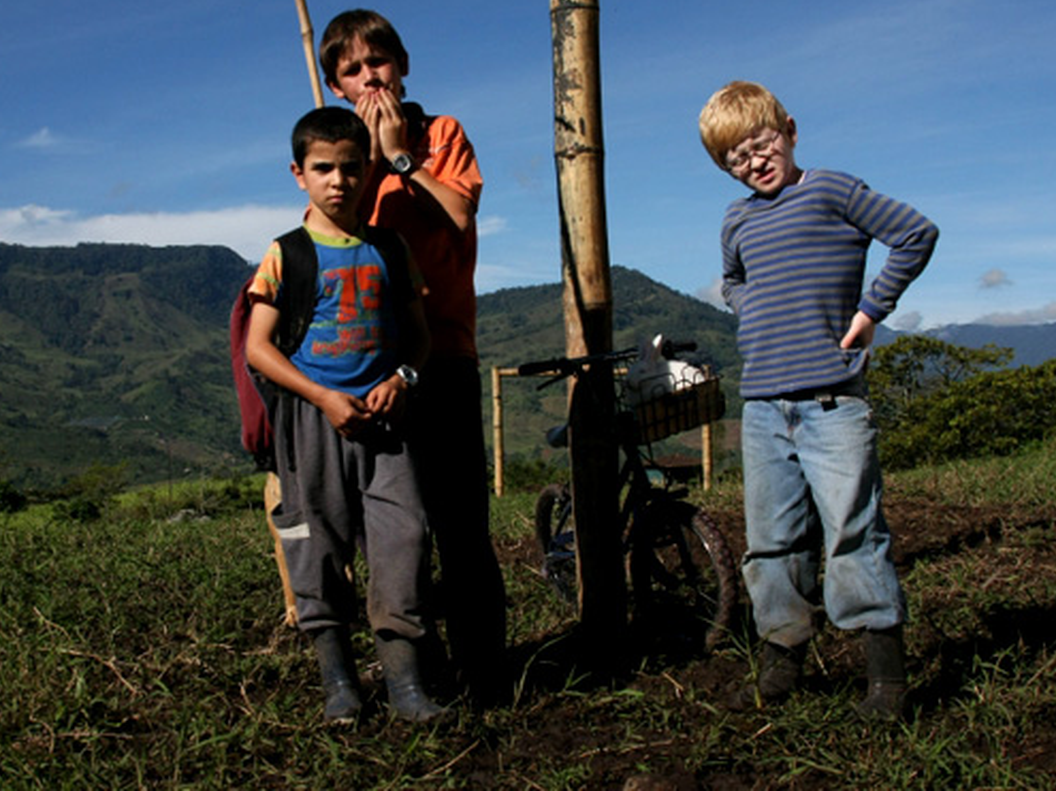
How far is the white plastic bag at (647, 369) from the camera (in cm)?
402.3
